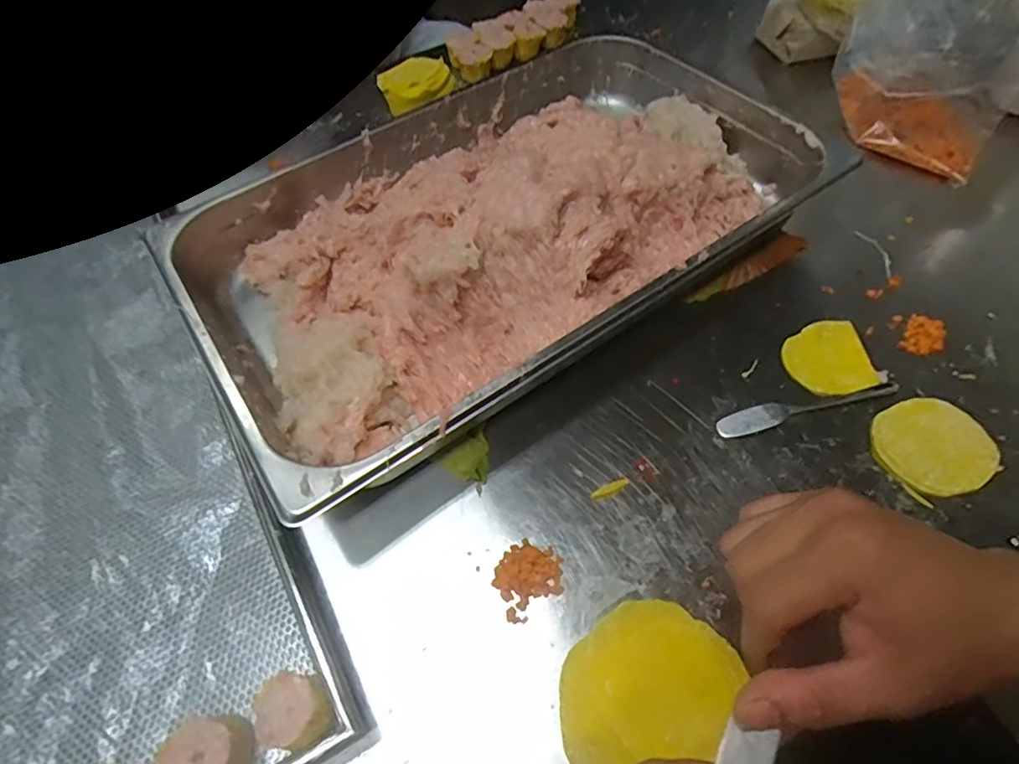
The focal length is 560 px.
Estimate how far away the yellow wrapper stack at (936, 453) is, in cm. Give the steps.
Edge pixels: (871, 448), (999, 449)
Actual size ≈ 8.9 cm
Size in the image = √((999 − 871)² + (449 − 448)²) = 128 px
Distance from the camera = focal length × actual size ÷ size in the image = 560 × 8.9 ÷ 128 = 38.9 cm
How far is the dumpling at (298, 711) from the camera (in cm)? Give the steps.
Edge pixels: (252, 713), (334, 713)
Actual size ≈ 4.7 cm
Size in the image = 334 − 252 = 82 px
Distance from the camera = focal length × actual size ÷ size in the image = 560 × 4.7 ÷ 82 = 32.1 cm
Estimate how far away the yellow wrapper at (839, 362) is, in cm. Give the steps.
Edge pixels: (811, 322), (852, 393)
Actual size ≈ 6.3 cm
Size in the image = √((852 − 811)² + (393 − 322)²) = 82 px
Distance from the camera = focal length × actual size ÷ size in the image = 560 × 6.3 ÷ 82 = 43.0 cm
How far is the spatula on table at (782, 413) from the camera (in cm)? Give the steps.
Edge pixels: (718, 435), (896, 384)
Actual size ≈ 13.7 cm
Size in the image = √((896 − 718)² + (435 − 384)²) = 185 px
Distance from the camera = focal length × actual size ÷ size in the image = 560 × 13.7 ÷ 185 = 41.5 cm
